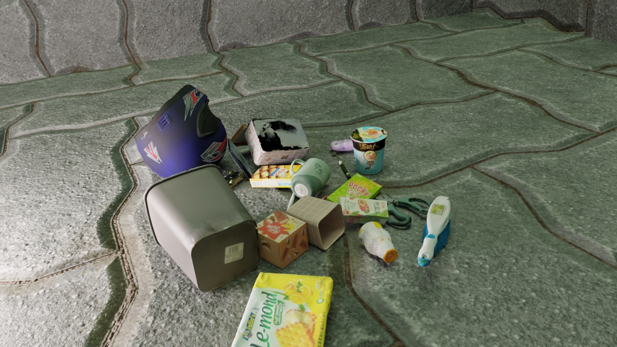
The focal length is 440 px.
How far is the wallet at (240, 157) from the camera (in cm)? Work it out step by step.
Endpoints: (227, 141), (252, 176)
Actual size ~ 13.1 cm
Apparent size = sqrt((252 - 227)**2 + (176 - 141)**2) = 43 px
Depth = focal length * actual size / apparent size = 440 * 13.1 / 43 = 134.0 cm
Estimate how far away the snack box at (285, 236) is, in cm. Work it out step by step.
Endpoints: (281, 211), (281, 268)
Actual size ~ 13.4 cm
Apparent size = 268 - 211 = 57 px
Depth = focal length * actual size / apparent size = 440 * 13.4 / 57 = 103.4 cm
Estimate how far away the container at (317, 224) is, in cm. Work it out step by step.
Endpoints: (300, 198), (333, 243)
Actual size ~ 13.5 cm
Apparent size = sqrt((333 - 300)**2 + (243 - 198)**2) = 56 px
Depth = focal length * actual size / apparent size = 440 * 13.5 / 56 = 106.1 cm
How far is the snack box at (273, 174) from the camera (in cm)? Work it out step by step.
Endpoints: (250, 178), (291, 178)
Actual size ~ 12.5 cm
Apparent size = 291 - 250 = 41 px
Depth = focal length * actual size / apparent size = 440 * 12.5 / 41 = 134.1 cm
